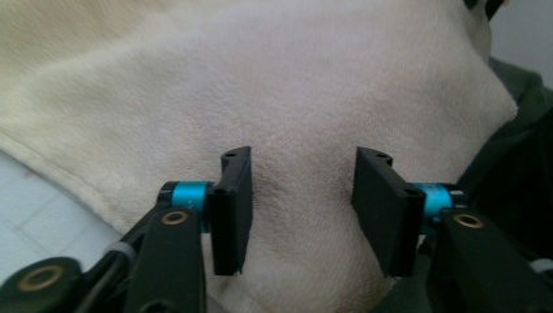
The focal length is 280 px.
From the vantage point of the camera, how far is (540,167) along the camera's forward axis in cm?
20.0

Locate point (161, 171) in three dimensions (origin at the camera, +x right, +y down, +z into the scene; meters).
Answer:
(-0.048, 0.006, 0.118)

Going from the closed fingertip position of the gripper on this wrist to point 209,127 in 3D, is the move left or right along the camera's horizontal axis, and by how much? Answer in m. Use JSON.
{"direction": "left", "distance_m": 0.041}

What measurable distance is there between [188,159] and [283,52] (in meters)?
0.093

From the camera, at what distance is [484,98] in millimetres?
170

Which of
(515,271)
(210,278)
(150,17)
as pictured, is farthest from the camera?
(150,17)

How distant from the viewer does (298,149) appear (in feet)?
0.406

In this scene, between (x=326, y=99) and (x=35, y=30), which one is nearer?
(x=326, y=99)

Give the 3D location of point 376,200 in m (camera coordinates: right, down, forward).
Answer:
(0.030, 0.013, 0.086)

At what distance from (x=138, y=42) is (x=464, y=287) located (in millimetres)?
194

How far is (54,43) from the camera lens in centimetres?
17.0

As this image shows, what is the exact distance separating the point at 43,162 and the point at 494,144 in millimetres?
318

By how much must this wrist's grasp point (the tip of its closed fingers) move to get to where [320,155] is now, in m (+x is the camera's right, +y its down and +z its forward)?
(0.009, -0.008, 0.010)

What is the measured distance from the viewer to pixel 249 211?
94mm

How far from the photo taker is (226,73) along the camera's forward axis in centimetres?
16.2

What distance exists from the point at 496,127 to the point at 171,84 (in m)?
0.194

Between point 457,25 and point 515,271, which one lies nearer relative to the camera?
point 515,271

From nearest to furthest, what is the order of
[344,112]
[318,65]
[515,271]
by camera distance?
[515,271]
[344,112]
[318,65]

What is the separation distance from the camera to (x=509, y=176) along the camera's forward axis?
21.3 cm

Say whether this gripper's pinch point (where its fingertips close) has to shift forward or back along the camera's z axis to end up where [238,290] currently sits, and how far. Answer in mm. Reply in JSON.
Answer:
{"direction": "back", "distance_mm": 20}

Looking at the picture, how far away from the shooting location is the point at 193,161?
4.77 inches

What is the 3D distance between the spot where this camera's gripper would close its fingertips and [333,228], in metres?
0.026

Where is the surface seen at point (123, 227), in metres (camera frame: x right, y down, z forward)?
(-0.058, 0.027, 0.106)

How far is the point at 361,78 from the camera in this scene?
16.0 cm

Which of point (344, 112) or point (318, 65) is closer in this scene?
point (344, 112)

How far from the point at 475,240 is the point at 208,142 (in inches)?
4.03

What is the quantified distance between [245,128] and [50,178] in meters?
0.096
